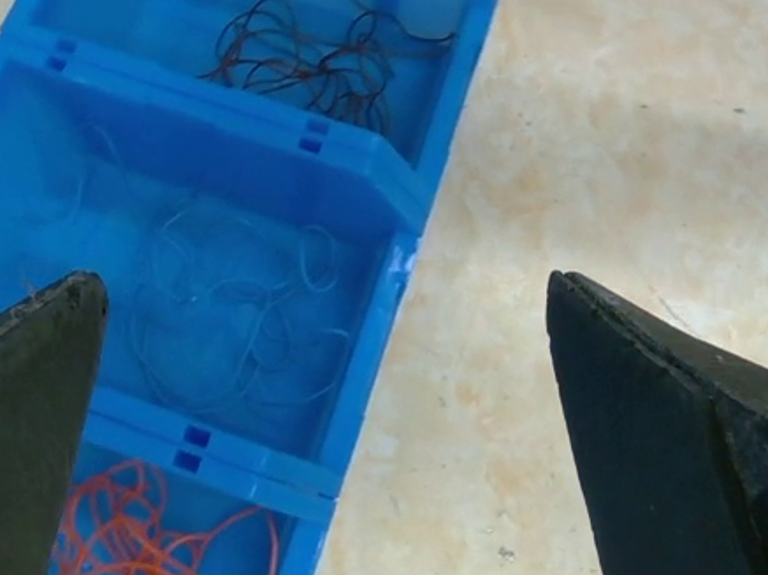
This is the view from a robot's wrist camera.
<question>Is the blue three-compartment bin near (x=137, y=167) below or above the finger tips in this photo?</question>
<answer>above</answer>
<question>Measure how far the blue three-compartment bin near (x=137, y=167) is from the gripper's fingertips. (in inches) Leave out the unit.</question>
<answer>13.3</answer>
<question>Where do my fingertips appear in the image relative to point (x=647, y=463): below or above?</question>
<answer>above</answer>
